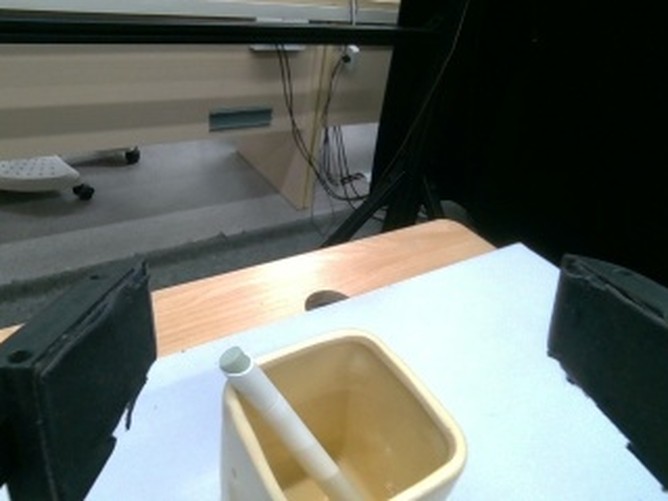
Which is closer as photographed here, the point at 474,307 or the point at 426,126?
the point at 474,307

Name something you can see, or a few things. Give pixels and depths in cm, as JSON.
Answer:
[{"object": "white pen", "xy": [276, 418], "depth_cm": 18.4}, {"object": "cup", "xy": [406, 418], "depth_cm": 21.0}]

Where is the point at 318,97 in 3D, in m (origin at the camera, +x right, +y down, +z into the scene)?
(-0.054, -0.508, 1.497)

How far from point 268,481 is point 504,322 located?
0.319 metres

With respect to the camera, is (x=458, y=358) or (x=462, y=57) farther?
(x=462, y=57)

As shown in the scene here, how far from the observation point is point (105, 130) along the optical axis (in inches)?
46.46

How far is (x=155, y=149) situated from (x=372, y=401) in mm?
2017

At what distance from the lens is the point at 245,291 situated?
42.6cm

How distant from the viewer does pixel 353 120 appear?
1638mm

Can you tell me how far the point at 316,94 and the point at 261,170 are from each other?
522 mm

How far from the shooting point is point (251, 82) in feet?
4.405

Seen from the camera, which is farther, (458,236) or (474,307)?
(458,236)

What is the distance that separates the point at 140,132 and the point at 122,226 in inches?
15.39

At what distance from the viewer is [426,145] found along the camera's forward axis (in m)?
1.396

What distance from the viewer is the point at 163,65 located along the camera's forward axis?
46.15 inches

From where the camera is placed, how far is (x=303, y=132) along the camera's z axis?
61.03 inches

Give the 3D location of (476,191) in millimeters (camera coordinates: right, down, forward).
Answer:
(460, -193, 1498)

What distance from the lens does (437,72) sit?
127.3 centimetres
